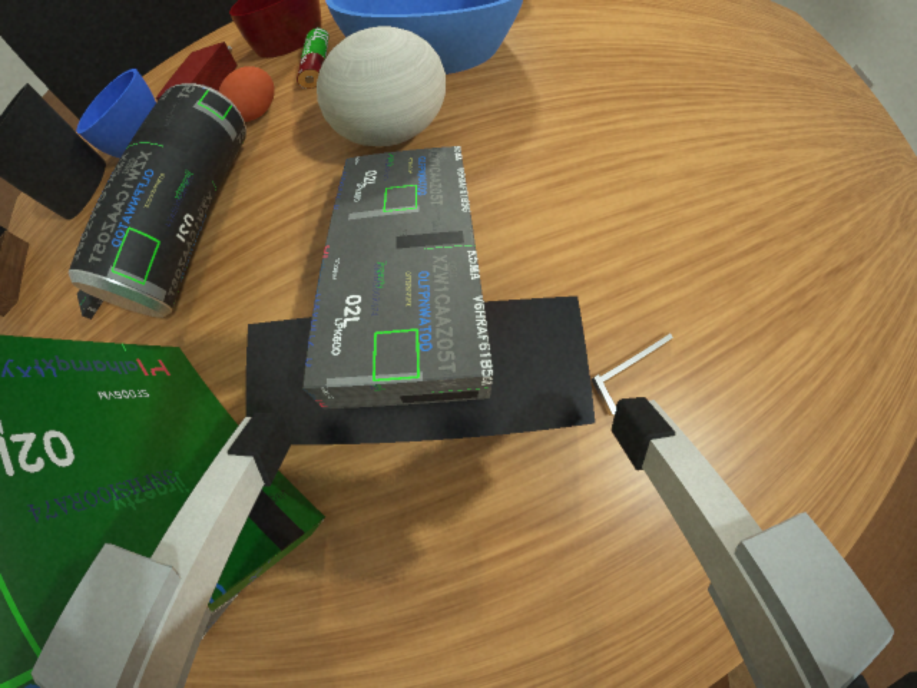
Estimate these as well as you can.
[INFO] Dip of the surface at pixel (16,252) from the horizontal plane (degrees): 90
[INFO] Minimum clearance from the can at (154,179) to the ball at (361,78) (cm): 5
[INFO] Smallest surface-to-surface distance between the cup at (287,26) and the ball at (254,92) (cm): 5
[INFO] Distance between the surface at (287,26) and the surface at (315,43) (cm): 4
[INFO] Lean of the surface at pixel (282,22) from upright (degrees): 4
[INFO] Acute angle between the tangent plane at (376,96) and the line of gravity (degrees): 28
